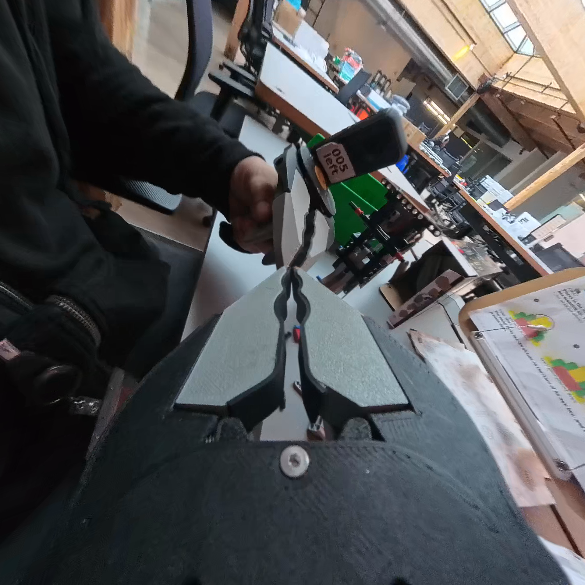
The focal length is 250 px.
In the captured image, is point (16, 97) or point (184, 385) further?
point (16, 97)

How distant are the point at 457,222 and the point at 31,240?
5584 millimetres

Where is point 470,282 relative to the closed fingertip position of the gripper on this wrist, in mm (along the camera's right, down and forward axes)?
(315, -3, 281)

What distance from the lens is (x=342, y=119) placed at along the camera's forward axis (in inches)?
44.80

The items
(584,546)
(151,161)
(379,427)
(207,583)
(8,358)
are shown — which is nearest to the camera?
(207,583)

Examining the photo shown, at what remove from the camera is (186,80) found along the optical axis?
958mm

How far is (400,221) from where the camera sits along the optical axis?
0.877ft

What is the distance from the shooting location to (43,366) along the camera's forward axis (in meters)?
0.16

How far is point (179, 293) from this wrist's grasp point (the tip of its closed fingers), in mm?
196

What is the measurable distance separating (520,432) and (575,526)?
0.16 m

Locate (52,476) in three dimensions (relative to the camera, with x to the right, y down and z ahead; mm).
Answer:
(-185, 142, 189)

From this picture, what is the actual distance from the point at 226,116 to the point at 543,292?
1.22m

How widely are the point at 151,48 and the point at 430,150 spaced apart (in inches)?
131.07

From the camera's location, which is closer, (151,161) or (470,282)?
(151,161)

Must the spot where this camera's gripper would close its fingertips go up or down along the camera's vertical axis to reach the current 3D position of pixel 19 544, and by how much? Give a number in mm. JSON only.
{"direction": "down", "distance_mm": 201}

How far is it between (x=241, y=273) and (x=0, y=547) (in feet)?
0.95

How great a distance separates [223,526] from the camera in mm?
41

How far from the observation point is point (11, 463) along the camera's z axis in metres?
0.16

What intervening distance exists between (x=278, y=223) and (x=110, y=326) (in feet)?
0.53

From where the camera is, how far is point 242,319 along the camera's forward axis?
93 millimetres

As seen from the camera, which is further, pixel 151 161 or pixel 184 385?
pixel 151 161

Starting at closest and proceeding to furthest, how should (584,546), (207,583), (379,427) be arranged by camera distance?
(207,583), (379,427), (584,546)

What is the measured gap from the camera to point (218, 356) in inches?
3.08

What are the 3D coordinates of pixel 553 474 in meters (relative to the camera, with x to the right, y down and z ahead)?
(0.343, 0.239, 0.322)

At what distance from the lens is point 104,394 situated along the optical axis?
0.728 feet

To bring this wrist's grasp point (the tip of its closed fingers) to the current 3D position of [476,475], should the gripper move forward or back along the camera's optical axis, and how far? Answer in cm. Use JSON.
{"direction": "back", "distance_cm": 10.1}

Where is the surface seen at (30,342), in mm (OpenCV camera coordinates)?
(-163, 31, 153)
